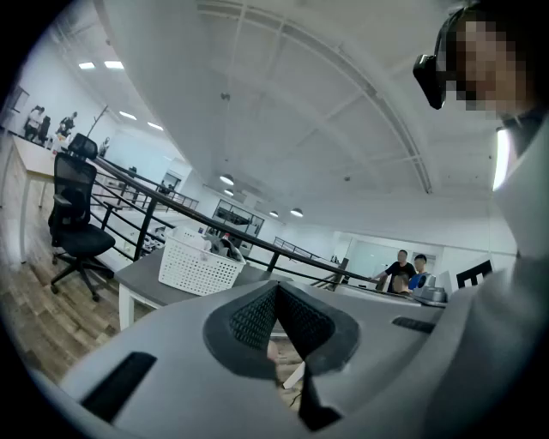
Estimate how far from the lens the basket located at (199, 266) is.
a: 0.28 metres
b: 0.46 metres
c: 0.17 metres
b
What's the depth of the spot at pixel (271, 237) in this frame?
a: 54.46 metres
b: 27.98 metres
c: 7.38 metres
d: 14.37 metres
c
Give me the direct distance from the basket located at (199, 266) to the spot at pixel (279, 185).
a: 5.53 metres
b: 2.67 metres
a
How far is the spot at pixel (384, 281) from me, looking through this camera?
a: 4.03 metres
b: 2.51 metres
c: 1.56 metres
b
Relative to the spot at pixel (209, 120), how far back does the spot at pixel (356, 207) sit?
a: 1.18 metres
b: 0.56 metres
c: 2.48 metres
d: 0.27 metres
a
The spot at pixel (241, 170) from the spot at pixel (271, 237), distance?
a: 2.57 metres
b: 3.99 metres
b
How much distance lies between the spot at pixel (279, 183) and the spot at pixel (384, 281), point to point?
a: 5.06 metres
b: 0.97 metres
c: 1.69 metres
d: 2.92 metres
a
